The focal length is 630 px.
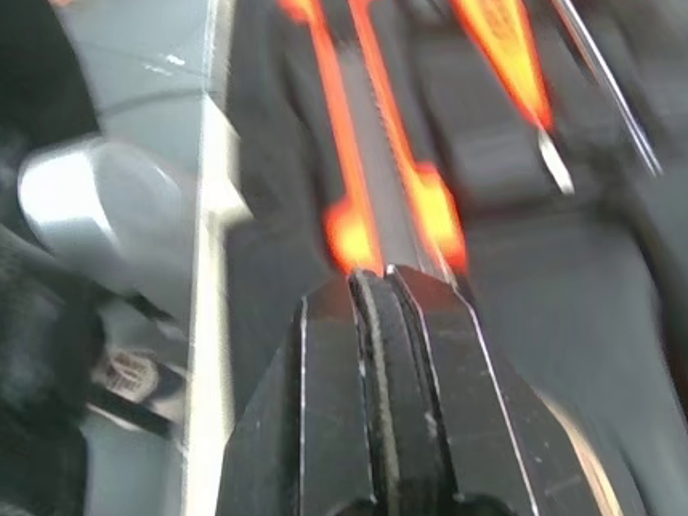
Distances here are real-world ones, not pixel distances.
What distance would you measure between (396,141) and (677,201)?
0.063m

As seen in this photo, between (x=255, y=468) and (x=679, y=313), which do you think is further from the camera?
(x=679, y=313)

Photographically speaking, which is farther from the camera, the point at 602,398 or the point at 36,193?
the point at 36,193

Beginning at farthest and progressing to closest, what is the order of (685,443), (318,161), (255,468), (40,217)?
(40,217), (318,161), (685,443), (255,468)

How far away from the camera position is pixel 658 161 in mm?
140

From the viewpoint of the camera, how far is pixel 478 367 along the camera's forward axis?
7.0 cm

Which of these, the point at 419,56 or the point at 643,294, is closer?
the point at 643,294

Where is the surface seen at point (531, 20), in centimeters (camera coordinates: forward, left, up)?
(17.2, -5.1, 6.5)

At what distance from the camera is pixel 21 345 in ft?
0.842

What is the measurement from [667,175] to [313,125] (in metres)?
0.084

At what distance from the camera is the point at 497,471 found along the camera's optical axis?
0.059 meters

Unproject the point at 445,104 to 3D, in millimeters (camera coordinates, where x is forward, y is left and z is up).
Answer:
(160, -25, 39)

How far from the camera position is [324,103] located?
169mm

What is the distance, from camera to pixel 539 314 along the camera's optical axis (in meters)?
0.125

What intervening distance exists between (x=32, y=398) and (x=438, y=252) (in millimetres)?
193

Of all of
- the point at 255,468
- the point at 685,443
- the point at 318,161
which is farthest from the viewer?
the point at 318,161

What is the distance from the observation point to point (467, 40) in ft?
0.565

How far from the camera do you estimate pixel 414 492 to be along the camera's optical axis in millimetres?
59

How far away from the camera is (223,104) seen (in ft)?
0.579

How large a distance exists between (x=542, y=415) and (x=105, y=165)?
1.178 ft

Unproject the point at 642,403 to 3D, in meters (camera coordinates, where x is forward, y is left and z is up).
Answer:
(0.113, -0.052, -0.025)

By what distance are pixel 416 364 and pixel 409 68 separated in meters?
0.119

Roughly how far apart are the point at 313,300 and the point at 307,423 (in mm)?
19
